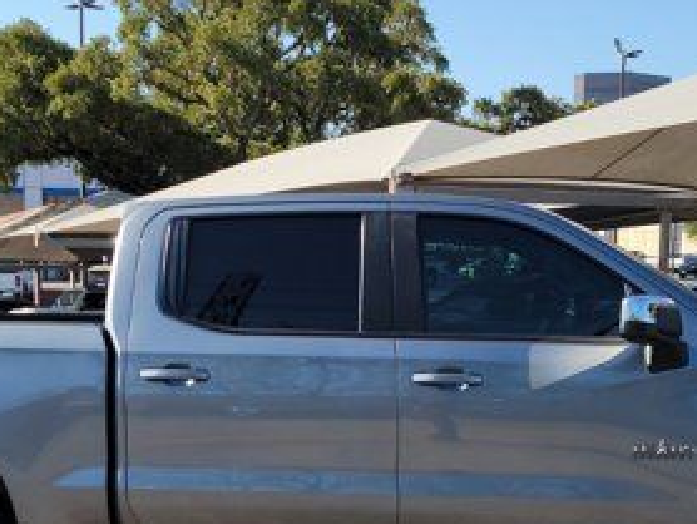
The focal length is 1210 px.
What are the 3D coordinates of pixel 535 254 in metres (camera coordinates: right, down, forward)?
(0.74, -0.03, 4.85)

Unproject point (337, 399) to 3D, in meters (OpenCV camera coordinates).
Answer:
(-0.04, 0.53, 4.65)

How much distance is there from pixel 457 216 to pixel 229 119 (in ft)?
92.2

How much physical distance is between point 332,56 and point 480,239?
28.2 meters

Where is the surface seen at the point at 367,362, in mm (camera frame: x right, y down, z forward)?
(73, 388, 4679)

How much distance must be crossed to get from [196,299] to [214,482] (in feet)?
2.44

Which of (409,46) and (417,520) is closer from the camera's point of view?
(417,520)

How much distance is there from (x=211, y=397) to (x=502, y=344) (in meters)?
1.15

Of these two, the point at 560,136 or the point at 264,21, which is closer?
the point at 560,136

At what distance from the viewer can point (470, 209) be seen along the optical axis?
16.1 feet

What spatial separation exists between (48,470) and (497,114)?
171ft

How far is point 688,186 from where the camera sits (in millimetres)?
17832

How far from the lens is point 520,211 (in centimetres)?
489

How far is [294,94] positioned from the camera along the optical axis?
32277 mm

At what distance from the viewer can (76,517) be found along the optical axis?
475cm

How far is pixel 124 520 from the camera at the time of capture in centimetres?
475

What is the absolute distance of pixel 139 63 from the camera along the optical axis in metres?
33.9

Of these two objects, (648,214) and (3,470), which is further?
(648,214)

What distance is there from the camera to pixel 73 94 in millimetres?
32285

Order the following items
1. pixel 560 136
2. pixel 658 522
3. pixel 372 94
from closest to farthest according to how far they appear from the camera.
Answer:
pixel 658 522 → pixel 560 136 → pixel 372 94

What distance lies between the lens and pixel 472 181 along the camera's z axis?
1582 centimetres

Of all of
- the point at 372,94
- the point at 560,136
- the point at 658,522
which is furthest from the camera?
the point at 372,94

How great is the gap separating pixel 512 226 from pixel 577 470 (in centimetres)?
100
